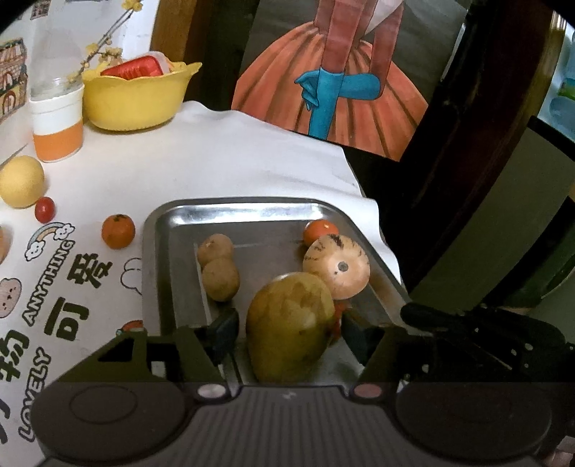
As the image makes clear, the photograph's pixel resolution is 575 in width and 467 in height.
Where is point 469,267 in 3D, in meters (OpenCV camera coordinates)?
(0.530, 0.053, 0.659)

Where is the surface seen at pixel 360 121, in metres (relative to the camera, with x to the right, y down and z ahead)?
(0.221, -0.402, 0.751)

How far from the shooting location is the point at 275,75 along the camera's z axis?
0.63 meters

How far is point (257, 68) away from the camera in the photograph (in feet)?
1.99

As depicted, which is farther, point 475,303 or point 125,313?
point 475,303

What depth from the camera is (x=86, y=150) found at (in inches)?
10.77

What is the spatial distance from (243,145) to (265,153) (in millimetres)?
38

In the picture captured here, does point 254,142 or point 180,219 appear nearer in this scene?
point 180,219

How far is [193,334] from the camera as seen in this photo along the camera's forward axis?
0.297 ft

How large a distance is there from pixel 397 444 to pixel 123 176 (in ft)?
1.08

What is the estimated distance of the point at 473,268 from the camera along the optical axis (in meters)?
0.64

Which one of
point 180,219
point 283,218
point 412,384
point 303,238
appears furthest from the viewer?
point 283,218

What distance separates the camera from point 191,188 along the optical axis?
275 mm

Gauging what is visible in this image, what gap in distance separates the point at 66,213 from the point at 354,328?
0.893ft

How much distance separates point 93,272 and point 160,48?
18.81 inches

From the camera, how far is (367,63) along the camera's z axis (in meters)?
0.61

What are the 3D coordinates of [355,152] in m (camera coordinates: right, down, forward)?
(0.217, -0.323, 0.832)

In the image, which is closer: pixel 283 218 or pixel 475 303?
pixel 283 218

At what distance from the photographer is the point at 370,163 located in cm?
86.6

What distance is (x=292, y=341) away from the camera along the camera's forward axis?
0.13 metres

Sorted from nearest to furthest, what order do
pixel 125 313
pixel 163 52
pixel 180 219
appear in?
pixel 125 313, pixel 180 219, pixel 163 52

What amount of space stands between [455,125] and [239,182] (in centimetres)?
83.4

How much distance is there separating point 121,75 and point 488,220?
0.90m
